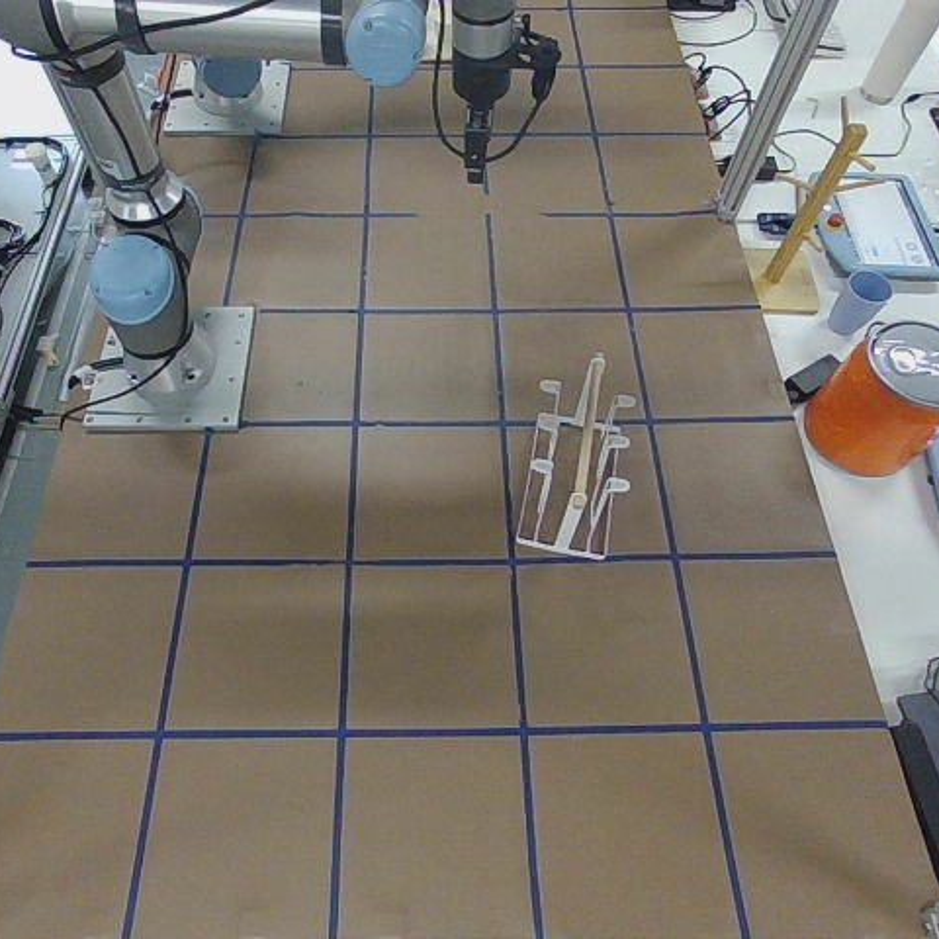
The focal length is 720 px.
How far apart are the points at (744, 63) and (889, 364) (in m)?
1.107
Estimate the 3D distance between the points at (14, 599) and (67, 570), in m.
0.080
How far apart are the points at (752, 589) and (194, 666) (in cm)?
79.5
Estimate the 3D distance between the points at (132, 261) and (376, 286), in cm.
44.2
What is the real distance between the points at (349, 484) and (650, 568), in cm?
47.1
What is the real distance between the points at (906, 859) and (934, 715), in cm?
19.0
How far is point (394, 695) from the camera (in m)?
0.968
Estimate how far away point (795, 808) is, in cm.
89.5
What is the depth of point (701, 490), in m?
1.115
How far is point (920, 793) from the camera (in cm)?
90.2
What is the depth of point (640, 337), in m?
1.258
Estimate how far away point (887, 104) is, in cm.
169.7
